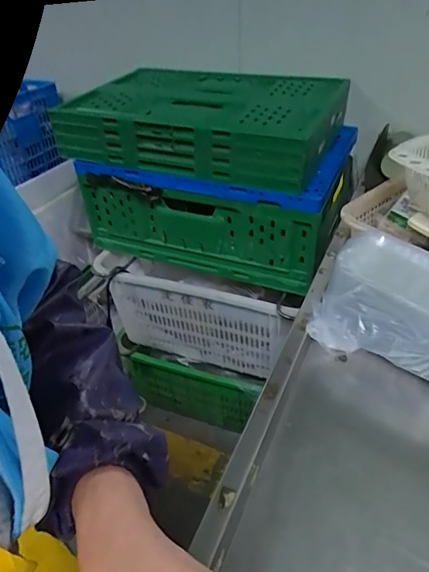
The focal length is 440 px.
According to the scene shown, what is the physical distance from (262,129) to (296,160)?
3.50 inches

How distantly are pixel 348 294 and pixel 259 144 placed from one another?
14.44 inches

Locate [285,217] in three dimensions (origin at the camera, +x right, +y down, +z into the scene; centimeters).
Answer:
(13.6, -13.2, 84.7)

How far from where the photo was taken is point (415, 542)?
1.308ft

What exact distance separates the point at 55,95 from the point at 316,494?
121.8 centimetres

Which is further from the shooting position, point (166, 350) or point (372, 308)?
point (166, 350)

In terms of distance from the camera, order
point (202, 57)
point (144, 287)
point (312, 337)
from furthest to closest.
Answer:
point (202, 57) > point (144, 287) > point (312, 337)

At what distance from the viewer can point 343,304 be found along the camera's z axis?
1.808 ft

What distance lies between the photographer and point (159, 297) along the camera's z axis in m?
1.06

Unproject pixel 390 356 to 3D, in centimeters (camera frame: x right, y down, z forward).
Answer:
(20.9, 8.3, 52.3)

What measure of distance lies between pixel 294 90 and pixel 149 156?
0.34m

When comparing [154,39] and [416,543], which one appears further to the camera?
[154,39]

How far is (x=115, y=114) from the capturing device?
89.7 centimetres

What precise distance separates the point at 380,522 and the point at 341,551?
0.155 ft

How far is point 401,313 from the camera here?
1.628 ft

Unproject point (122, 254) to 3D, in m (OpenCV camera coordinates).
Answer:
(-0.240, -0.082, 1.153)

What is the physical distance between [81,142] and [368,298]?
28.08 inches

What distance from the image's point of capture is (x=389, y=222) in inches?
27.17

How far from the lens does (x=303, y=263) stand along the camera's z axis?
0.91 meters

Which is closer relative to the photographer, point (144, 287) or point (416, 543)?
point (416, 543)

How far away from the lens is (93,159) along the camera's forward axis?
3.150 ft

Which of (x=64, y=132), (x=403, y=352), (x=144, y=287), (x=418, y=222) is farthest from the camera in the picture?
(x=144, y=287)

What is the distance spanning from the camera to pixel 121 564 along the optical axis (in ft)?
0.67
